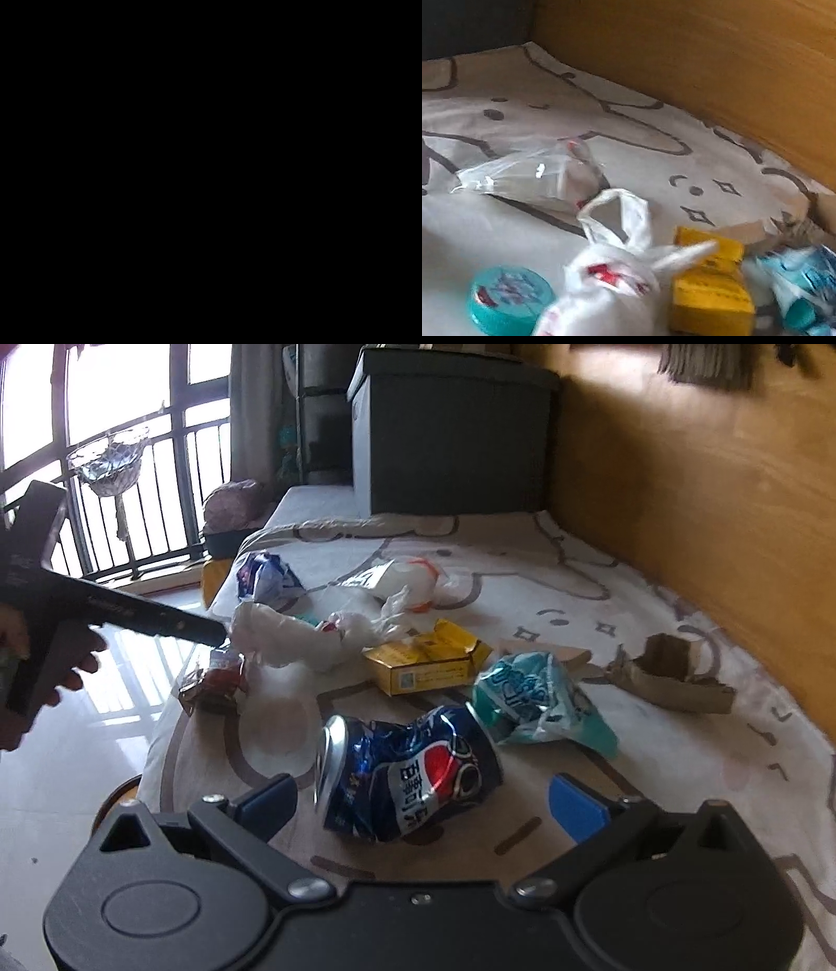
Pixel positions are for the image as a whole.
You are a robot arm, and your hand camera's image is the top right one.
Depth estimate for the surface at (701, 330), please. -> 26.4 cm
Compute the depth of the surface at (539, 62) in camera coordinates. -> 71.8 cm
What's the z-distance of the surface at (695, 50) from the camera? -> 64.8 cm
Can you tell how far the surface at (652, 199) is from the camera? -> 42.8 cm
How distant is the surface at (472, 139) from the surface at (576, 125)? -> 14.9 cm
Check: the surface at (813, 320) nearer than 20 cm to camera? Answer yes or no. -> No
